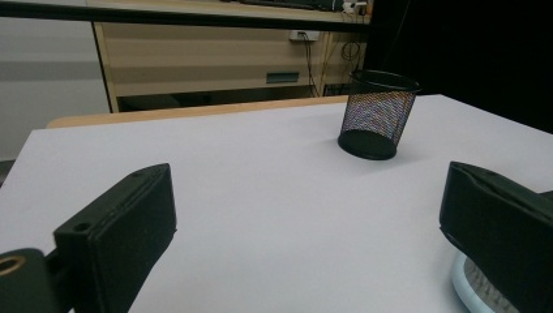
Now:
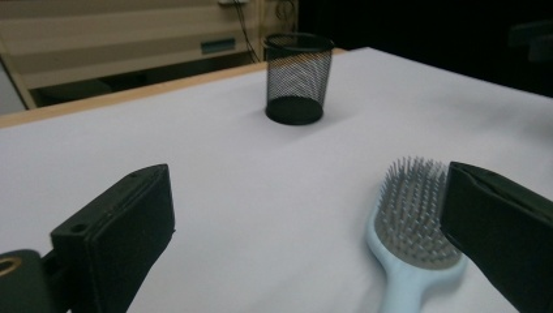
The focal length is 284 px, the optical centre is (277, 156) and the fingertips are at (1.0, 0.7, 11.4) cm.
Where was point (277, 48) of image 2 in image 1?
[363, 83]
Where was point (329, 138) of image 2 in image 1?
[401, 177]
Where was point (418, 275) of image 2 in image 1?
out of view
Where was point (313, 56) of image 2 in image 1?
[396, 95]
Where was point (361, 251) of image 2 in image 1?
[443, 295]
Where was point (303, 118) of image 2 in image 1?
[376, 153]
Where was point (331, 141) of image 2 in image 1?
[405, 180]
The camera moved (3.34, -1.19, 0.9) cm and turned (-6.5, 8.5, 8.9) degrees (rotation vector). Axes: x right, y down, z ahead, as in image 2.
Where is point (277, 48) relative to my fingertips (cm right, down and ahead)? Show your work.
Same point in image 1: (363, 83)
Lens distortion: small
With the camera's turn undone = (363, 83) rotated by (6.5, -8.5, -8.9) degrees = (306, 41)
Parallax in x = 306 - 277 = 29 px
Pixels from centre = 306 - 277 = 29 px
Depth = (focal length * move right - pixels from centre * move ahead) / parallax = (284 * 3.34 - 29 * 0.9) / 29 = (948.56 - 26.1) / 29 = 922.46 / 29 = 31.8 cm
Right of the camera = (x - centre x) * depth / focal length = (277 - 277) * 31.8 / 284 = 0.0 cm
Down from the camera = (y - centre y) * depth / focal length = (48 - 156) * 31.8 / 284 = -12.1 cm
From the fingertips = (right, down, depth) - fingertips = (0.0, -12.1, 31.8) - (1.0, 0.7, 11.4) = (-1.0, -12.8, 20.4) cm
Between the fingers? no
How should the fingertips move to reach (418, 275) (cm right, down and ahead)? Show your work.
Same point in image 1: out of view, so can't triangulate
Depth ≈ 18.0 cm
Right of the camera = (x - centre x) * depth / focal length = (418 - 277) * 18.0 / 284 = 8.9 cm
Down from the camera = (y - centre y) * depth / focal length = (275 - 156) * 18.0 / 284 = 7.5 cm
From the fingertips = (right, down, depth) - fingertips = (8.9, 7.5, 18.0) - (1.0, 0.7, 11.4) = (7.9, 6.8, 6.6) cm
Between the fingers? no
